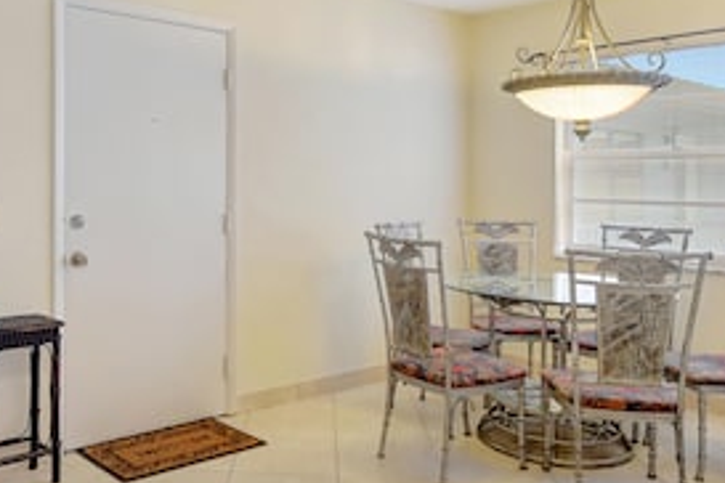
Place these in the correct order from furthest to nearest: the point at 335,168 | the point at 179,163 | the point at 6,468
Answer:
the point at 335,168
the point at 179,163
the point at 6,468

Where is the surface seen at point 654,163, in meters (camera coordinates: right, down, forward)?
(1.69, -0.48, 4.68)

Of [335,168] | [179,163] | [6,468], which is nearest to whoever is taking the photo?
[6,468]

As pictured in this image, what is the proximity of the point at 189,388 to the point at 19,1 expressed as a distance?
2042 mm

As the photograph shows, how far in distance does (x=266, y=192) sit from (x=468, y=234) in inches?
64.0

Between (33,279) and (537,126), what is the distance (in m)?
3.35

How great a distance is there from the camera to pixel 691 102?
452 centimetres

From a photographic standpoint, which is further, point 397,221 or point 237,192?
point 397,221

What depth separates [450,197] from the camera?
5253 mm

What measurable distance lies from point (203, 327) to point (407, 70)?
2210 millimetres

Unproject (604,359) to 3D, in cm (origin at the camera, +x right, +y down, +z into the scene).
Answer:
(91, 45, 307)

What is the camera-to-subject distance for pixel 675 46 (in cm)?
448

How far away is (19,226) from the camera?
3029mm

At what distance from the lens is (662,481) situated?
11.0 feet

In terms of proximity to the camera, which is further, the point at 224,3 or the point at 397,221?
the point at 397,221

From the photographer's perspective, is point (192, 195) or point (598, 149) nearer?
point (192, 195)

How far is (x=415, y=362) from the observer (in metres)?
3.36

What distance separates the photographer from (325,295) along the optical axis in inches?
174

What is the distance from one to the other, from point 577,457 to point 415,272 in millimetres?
933

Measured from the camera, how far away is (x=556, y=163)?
497 centimetres

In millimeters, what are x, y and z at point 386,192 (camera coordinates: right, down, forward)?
(120, -321, 4779)

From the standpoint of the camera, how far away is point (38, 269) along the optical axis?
3.11 metres

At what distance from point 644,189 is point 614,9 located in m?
1.11
